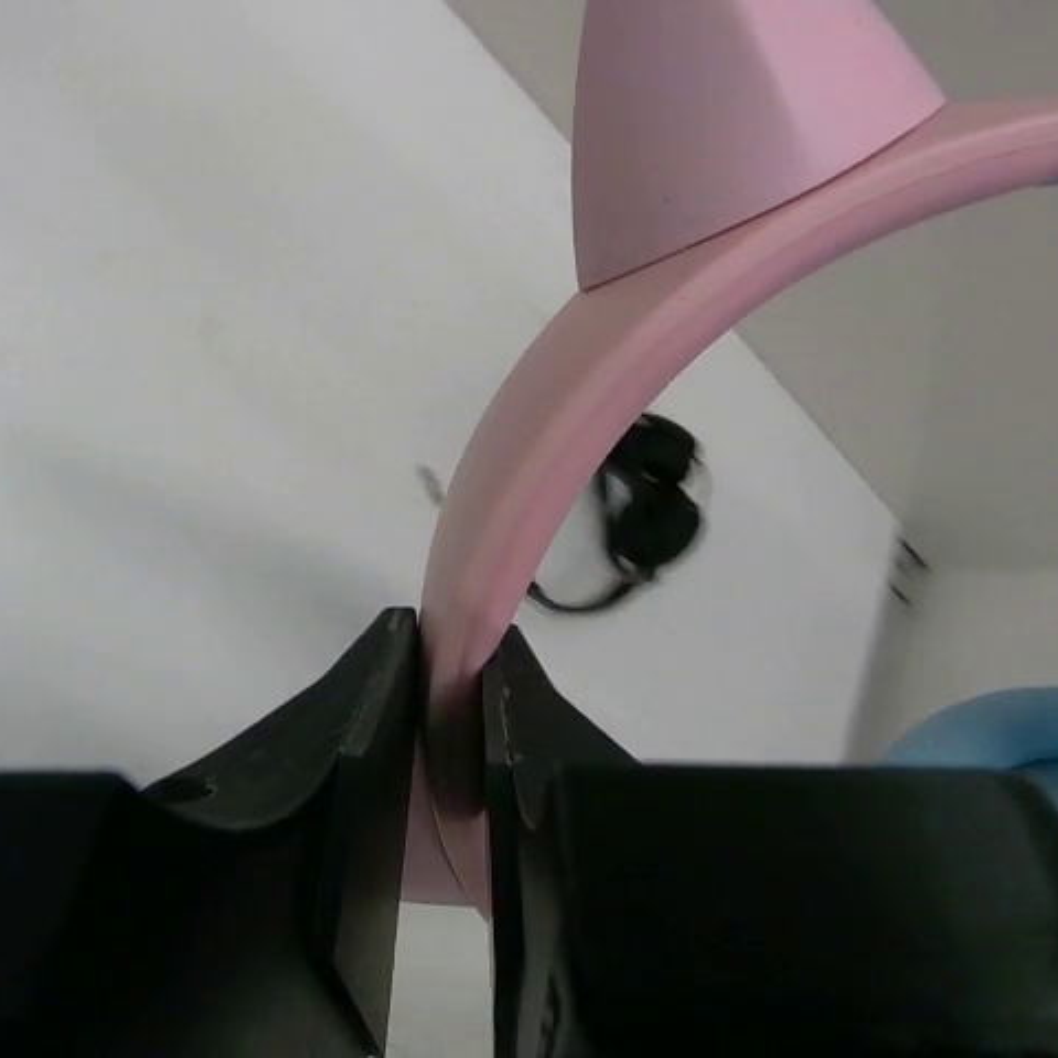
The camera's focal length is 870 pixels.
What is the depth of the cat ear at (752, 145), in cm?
11.8
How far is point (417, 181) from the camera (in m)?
0.589
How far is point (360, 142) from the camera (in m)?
0.562
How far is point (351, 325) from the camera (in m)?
0.551
